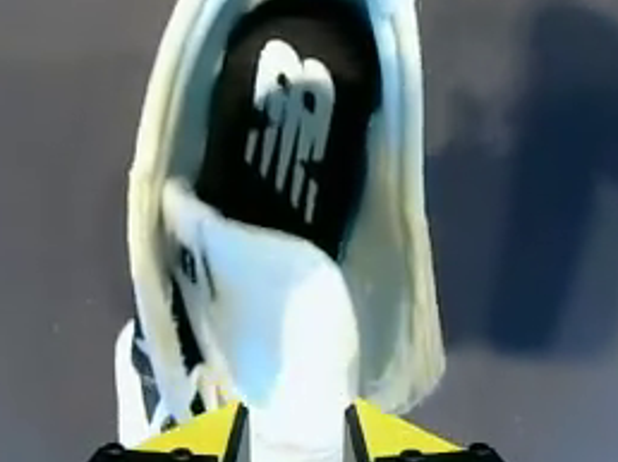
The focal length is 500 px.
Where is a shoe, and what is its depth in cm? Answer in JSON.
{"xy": [295, 17], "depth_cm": 16.8}
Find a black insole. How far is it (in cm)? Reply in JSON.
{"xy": [300, 84], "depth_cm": 17.1}
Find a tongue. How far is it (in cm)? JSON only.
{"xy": [269, 300], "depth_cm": 10.6}
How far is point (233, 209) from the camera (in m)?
0.178
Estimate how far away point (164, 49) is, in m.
0.127
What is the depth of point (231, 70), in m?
0.170
